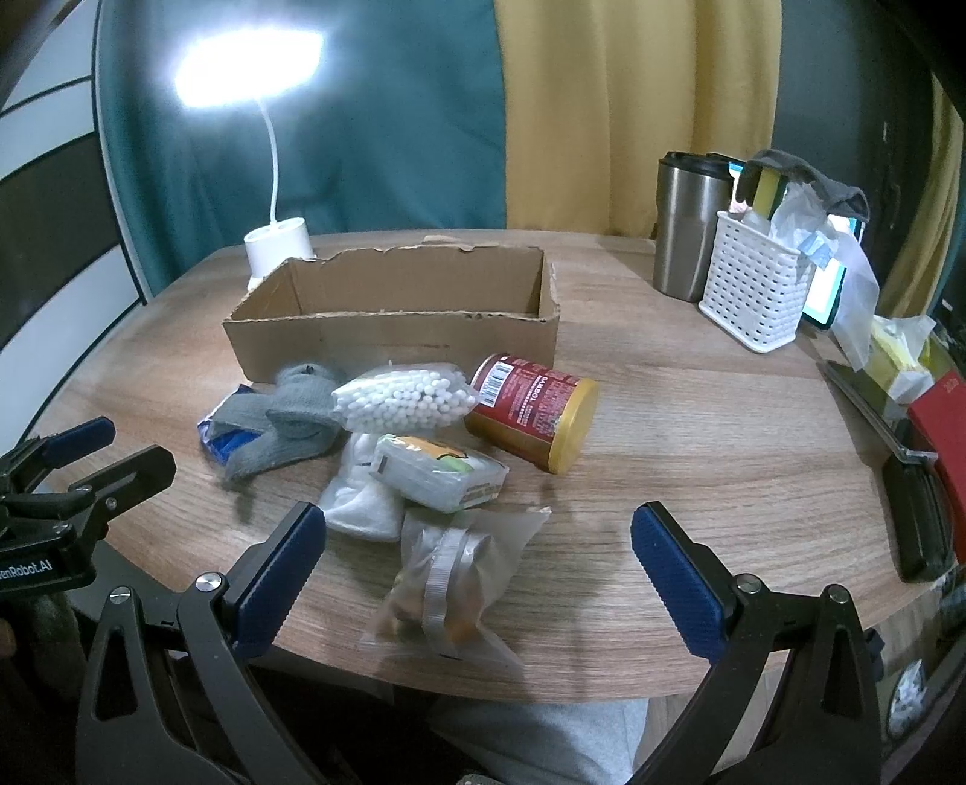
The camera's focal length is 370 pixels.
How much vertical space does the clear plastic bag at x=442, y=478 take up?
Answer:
approximately 5.7cm
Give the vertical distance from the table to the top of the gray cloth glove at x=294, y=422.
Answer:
approximately 5.6cm
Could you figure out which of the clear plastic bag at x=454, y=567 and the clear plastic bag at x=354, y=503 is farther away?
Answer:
the clear plastic bag at x=354, y=503
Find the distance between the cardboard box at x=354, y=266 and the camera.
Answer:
approximately 32.4cm
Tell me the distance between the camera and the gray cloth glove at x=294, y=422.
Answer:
approximately 19.2cm
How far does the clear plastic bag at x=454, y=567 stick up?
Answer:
approximately 4.7cm
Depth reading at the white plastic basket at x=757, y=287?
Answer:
approximately 26.4cm
